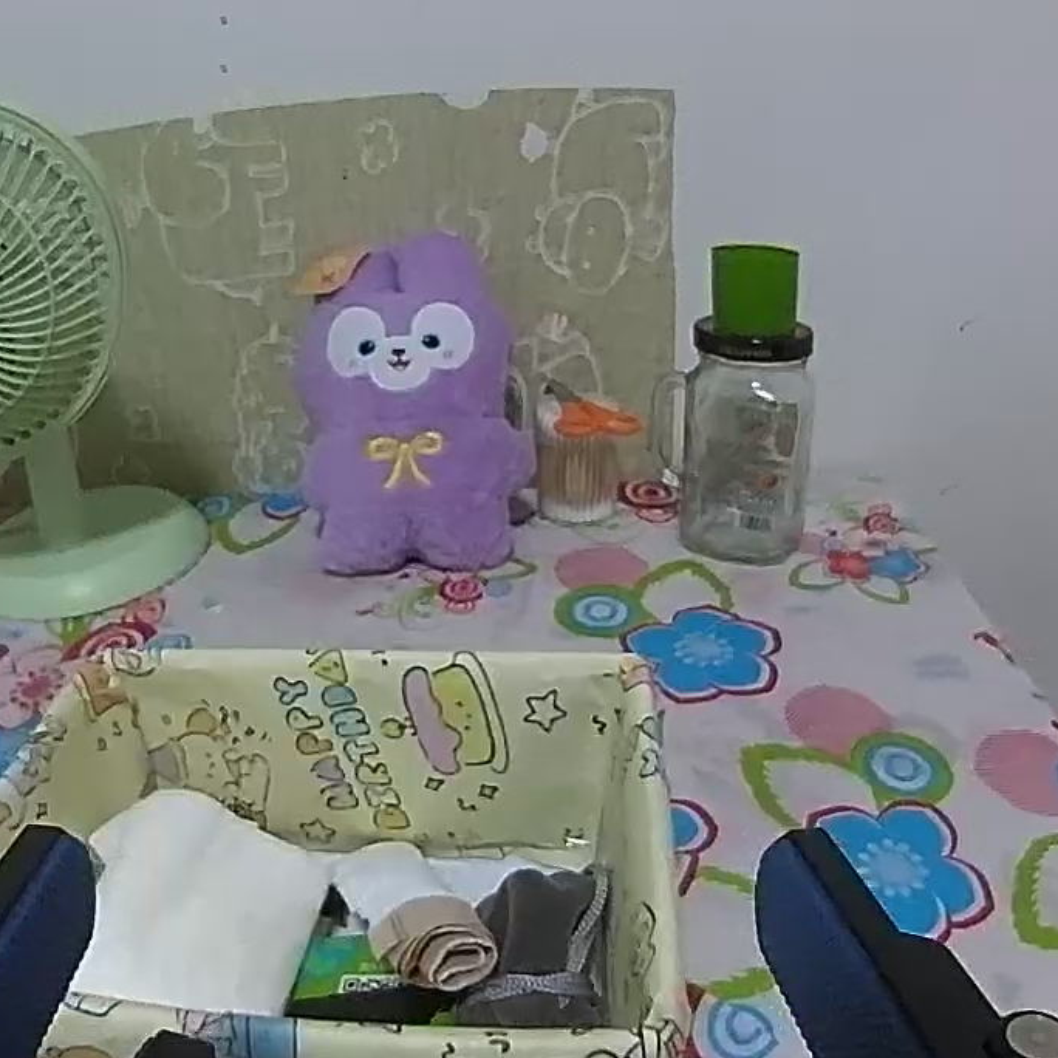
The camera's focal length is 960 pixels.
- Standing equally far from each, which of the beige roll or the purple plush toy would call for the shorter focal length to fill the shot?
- The purple plush toy.
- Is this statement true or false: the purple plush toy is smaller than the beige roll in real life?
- False.
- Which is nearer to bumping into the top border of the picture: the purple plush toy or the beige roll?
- The purple plush toy.
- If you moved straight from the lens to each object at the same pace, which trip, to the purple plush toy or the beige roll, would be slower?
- The purple plush toy.
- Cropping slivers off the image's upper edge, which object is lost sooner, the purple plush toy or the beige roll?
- The purple plush toy.
